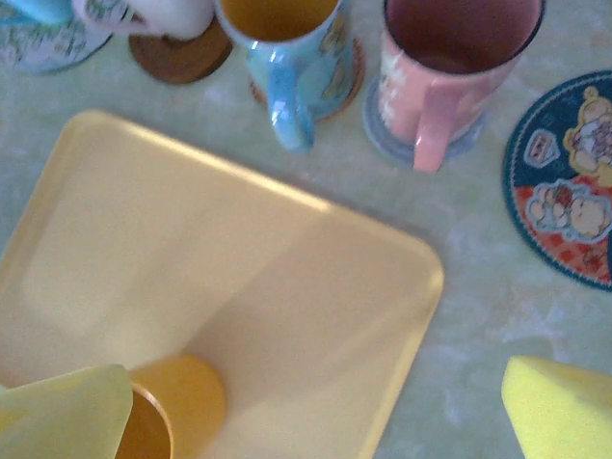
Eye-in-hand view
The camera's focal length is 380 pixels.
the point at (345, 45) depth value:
0.260 m
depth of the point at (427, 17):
0.251 m
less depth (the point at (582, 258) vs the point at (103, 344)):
the point at (582, 258)
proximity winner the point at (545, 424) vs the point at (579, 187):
the point at (545, 424)
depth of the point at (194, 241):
0.340 m
